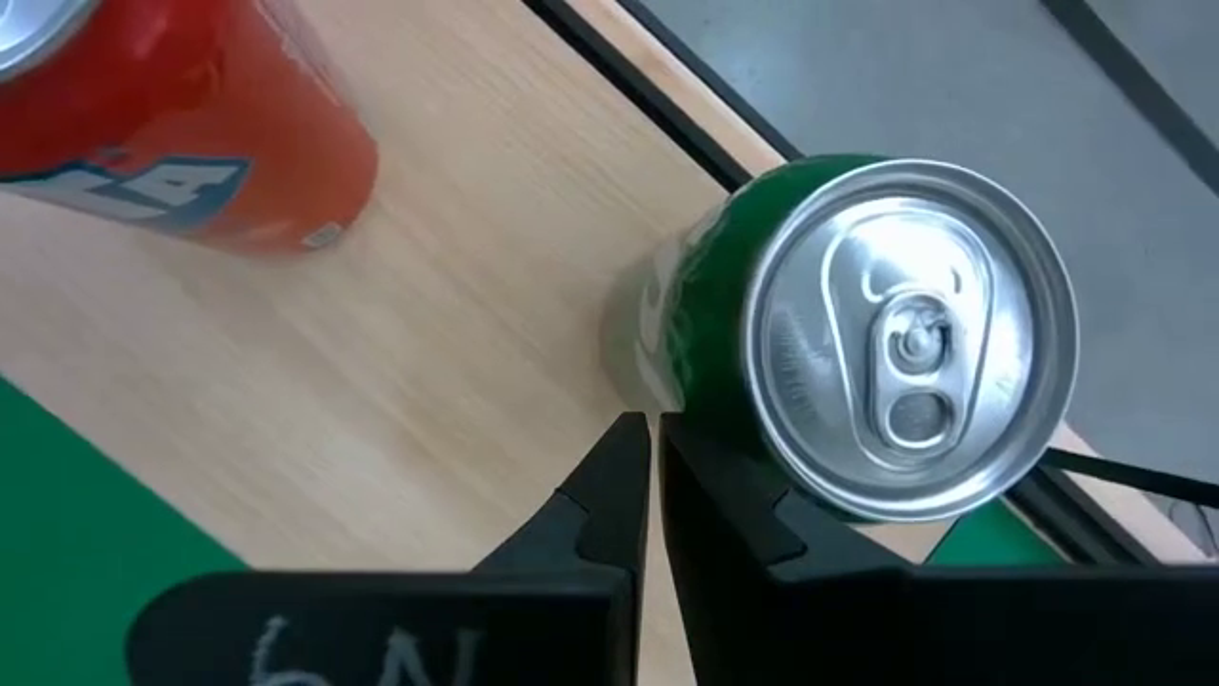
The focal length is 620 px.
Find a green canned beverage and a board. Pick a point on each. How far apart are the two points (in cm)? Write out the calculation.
Green canned beverage: pixel (896, 343), depth ~ 9.3 cm
Board: pixel (439, 382), depth ~ 20.1 cm
Offset in the image plane ~ 9.8 cm
Depth offset = 20.1 - 9.3 = 10.8 cm
Straight-line distance = sqrt(offset in the image plane**2 + depth offset**2) = sqrt(9.8**2 + 10.8**2) = 14.6 cm
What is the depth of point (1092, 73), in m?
1.19
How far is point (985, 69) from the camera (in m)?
1.17
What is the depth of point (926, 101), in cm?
115.2
